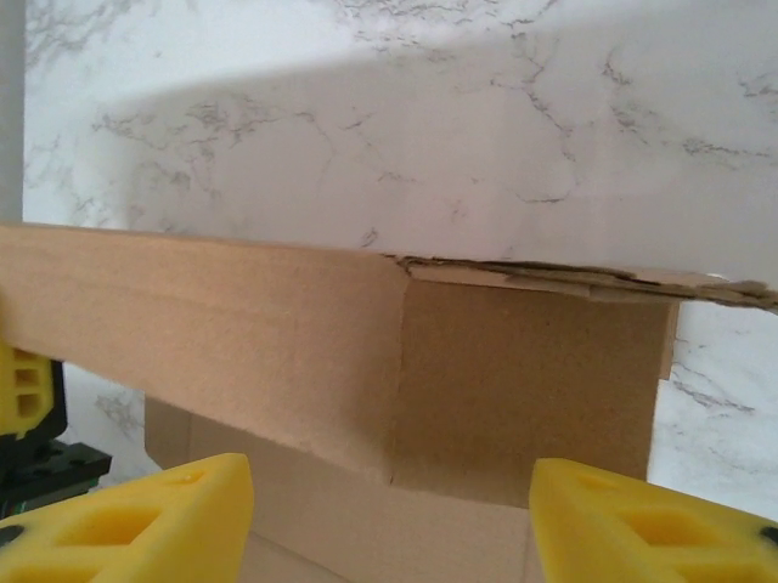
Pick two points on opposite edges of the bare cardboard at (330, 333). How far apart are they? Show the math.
Actual size ≈ 4.8 cm
Edges: (320, 457), (337, 252)
Size in the image = √((337 − 320)² + (457 − 252)²) = 206 px
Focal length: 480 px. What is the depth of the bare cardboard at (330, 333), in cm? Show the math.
Distance from the camera = focal length × actual size ÷ size in the image = 480 × 4.8 ÷ 206 = 11.2 cm
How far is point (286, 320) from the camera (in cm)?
11.4
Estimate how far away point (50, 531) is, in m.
0.063
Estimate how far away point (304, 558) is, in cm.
30.8
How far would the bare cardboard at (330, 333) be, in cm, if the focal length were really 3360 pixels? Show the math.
Distance from the camera = focal length × actual size ÷ size in the image = 3360 × 4.8 ÷ 206 = 78.3 cm
